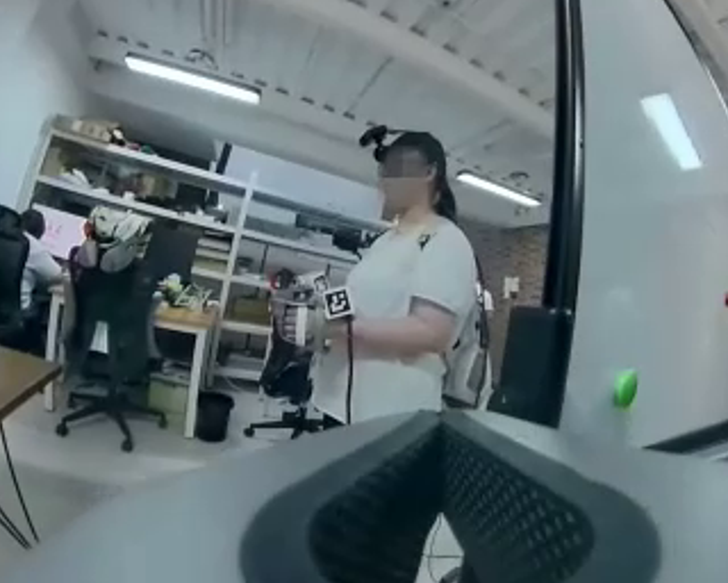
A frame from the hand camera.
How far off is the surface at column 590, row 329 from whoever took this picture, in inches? About 8.6in.
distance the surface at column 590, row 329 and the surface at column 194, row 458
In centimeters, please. Straight line: 257.8cm.
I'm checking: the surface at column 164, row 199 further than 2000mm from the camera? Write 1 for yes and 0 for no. 1
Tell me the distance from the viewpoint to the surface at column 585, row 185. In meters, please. It's about 0.213m away.
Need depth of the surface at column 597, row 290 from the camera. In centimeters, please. The depth is 22.2cm.
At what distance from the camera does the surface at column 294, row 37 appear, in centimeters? That's 265.2cm.
